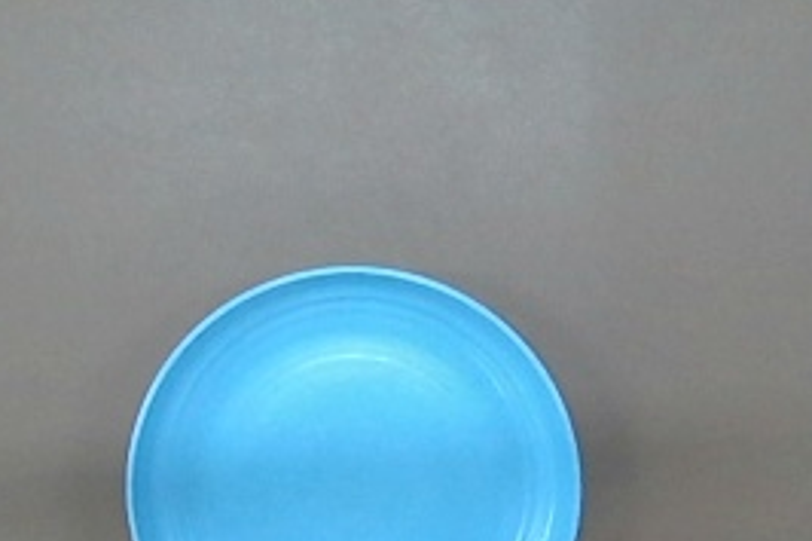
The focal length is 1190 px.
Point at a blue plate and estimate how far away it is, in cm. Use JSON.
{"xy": [355, 472], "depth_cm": 53.5}
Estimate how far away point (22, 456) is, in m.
0.540
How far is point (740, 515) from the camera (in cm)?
54.3
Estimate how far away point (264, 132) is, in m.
0.516
